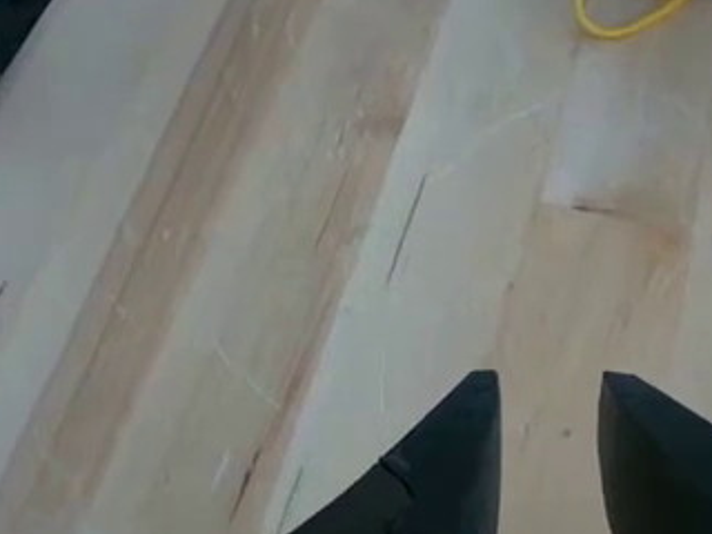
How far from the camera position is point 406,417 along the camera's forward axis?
184mm

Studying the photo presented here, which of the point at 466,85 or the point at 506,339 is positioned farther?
the point at 466,85

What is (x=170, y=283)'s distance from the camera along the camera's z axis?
217 millimetres

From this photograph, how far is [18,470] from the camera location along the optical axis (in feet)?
0.663

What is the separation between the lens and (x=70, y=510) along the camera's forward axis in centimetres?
19.4

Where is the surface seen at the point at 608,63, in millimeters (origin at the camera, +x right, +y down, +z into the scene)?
(79, -64, 218)

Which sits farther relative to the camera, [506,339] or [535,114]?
[535,114]

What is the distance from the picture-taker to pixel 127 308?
21.7 centimetres

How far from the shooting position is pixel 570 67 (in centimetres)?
22.1

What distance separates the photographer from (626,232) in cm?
19.2

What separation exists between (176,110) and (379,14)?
2.86 inches

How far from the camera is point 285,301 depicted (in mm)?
207

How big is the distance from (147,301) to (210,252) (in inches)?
0.85

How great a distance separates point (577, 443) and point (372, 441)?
0.051 m

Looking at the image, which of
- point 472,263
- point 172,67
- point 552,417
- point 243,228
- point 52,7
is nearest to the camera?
point 552,417

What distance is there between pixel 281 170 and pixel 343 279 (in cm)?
4.3

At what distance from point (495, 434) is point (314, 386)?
11.5 cm

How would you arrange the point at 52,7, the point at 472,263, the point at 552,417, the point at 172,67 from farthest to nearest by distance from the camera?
the point at 52,7 → the point at 172,67 → the point at 472,263 → the point at 552,417

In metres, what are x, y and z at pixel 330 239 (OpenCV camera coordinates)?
(-0.006, -0.008, 0.212)

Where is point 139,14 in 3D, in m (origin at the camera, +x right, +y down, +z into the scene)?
(-0.073, -0.087, 0.270)

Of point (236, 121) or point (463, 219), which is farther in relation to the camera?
point (236, 121)

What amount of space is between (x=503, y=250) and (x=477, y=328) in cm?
2.4

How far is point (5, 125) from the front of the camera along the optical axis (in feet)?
0.849
